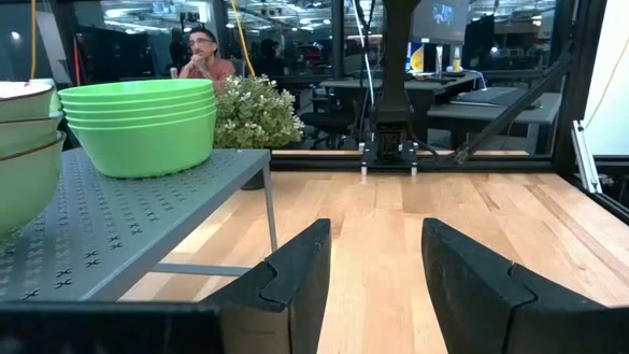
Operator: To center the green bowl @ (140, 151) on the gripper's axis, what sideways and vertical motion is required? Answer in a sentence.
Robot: Aligning the claw with the green bowl @ (140, 151) in the gripper's frame takes 0.178 m to the left and 0.021 m down.
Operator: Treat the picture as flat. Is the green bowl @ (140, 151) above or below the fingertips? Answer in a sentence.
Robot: In the picture, the green bowl @ (140, 151) is above the fingertips.
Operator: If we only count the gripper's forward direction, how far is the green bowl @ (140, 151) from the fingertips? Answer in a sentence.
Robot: The forward distance from the fingertips along the gripper's pointing direction to the green bowl @ (140, 151) is 0.172 m.
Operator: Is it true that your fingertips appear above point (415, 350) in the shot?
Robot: Yes.
